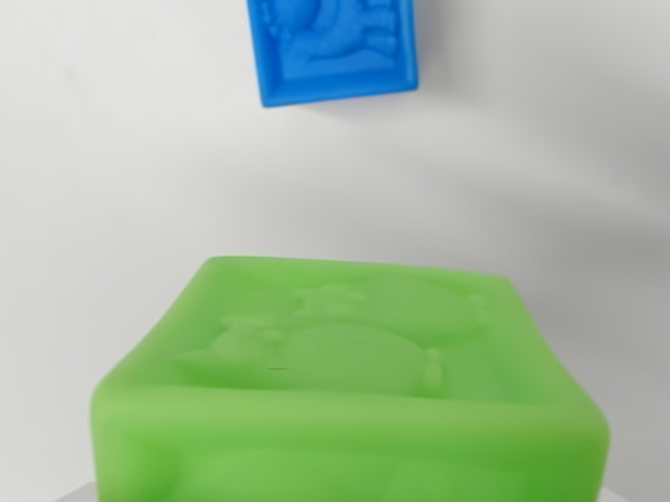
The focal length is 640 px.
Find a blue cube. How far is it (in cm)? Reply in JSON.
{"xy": [333, 32], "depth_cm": 21.6}
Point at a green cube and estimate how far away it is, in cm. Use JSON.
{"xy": [321, 420], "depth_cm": 7.0}
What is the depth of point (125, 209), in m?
0.278
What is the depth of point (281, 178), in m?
0.274
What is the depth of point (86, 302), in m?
0.289
